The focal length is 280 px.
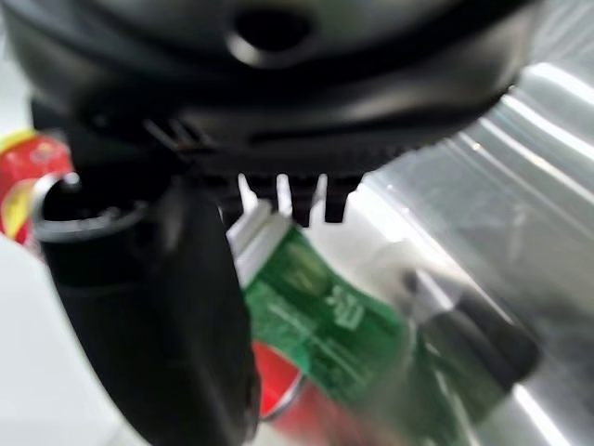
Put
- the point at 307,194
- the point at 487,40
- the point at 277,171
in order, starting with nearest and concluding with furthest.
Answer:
the point at 487,40 < the point at 277,171 < the point at 307,194

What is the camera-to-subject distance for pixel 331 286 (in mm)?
155

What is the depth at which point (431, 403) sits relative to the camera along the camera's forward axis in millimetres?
163

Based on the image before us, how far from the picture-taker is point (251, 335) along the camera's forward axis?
10.2cm

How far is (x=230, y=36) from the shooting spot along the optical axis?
4.1 cm

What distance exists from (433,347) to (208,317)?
0.554 ft

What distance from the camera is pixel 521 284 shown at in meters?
0.211

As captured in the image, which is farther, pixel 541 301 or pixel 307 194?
pixel 541 301

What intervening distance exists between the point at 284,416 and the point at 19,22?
18.6 centimetres

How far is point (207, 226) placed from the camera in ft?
0.242

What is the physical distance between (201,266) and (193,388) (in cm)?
3.1

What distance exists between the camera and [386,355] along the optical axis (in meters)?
0.156

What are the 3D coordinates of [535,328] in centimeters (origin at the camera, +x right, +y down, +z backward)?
(17.2, 7.0, -20.1)

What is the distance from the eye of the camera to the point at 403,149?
0.061 metres

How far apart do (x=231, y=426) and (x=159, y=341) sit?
0.044 metres

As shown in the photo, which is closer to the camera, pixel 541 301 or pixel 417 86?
pixel 417 86

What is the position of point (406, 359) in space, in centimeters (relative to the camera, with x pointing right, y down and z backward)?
(6.3, 7.3, -16.1)

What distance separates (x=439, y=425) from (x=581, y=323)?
120 millimetres

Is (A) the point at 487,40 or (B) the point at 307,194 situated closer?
(A) the point at 487,40

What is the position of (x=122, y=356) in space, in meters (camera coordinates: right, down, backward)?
(-0.038, 0.027, -0.060)

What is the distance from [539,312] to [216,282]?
23.6 centimetres

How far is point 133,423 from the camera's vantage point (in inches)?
2.72

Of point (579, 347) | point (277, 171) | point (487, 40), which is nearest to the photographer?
point (487, 40)
